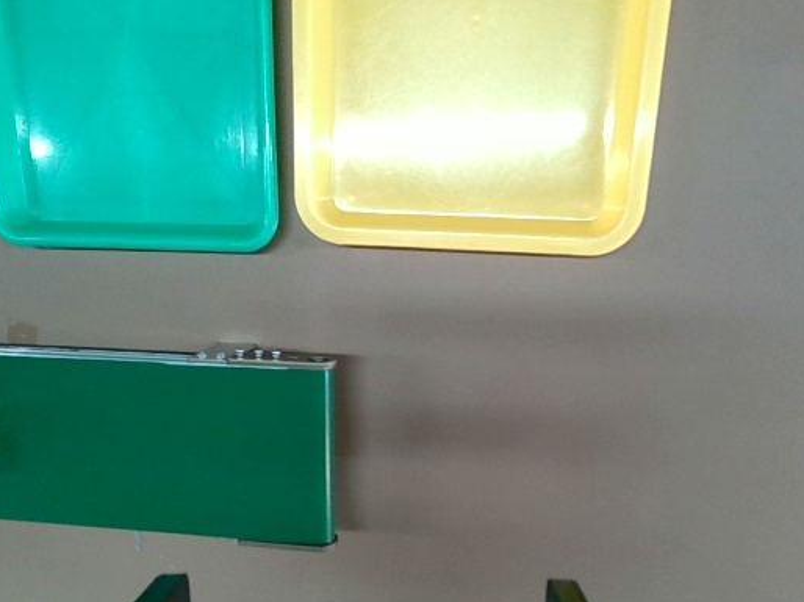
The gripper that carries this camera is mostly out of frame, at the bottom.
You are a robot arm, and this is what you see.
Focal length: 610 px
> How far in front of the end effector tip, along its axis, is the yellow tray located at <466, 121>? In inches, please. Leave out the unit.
13.1
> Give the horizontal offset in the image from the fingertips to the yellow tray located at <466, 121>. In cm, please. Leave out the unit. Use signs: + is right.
5.5
